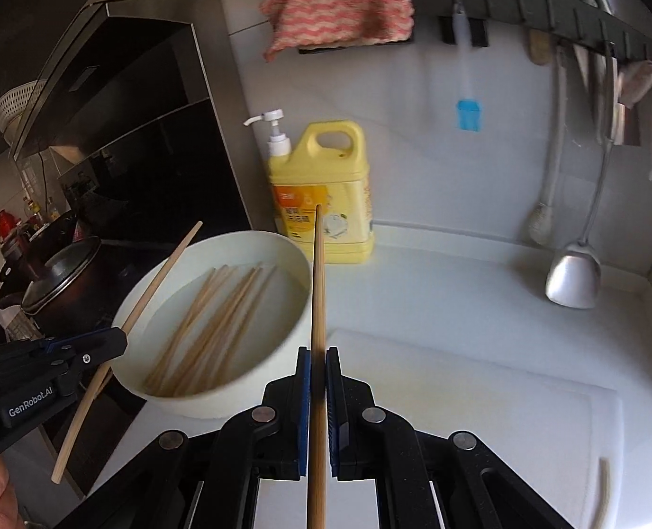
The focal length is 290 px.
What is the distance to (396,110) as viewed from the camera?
1.175 feet

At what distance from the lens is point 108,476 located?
0.207m

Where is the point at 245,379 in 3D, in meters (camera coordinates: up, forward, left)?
(-0.099, 0.232, 0.070)

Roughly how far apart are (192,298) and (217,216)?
164 mm

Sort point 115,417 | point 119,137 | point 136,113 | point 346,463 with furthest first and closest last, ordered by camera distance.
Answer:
point 119,137 → point 136,113 → point 115,417 → point 346,463

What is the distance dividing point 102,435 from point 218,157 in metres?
0.448

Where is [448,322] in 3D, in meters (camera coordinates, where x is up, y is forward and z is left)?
(-0.070, 0.339, -0.155)

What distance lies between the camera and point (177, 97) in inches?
14.31

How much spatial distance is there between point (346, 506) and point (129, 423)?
0.955ft

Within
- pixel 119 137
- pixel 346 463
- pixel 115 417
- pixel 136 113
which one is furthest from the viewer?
pixel 119 137

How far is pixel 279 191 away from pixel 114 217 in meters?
0.584

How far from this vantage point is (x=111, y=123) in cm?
44.8

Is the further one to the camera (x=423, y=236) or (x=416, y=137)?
(x=423, y=236)

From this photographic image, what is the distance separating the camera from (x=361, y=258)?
1.469ft

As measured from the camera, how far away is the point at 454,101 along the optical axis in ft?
1.040

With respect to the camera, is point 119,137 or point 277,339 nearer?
point 277,339

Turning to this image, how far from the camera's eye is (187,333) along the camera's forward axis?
0.356 metres

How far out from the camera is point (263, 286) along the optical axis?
408 mm

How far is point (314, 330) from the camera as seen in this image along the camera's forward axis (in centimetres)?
13.6

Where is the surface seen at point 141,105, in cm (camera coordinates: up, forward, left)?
(30.0, 39.4, 32.7)

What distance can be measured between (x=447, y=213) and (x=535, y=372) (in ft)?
0.870

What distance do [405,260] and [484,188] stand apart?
16.9 centimetres

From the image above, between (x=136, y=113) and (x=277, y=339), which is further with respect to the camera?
(x=136, y=113)
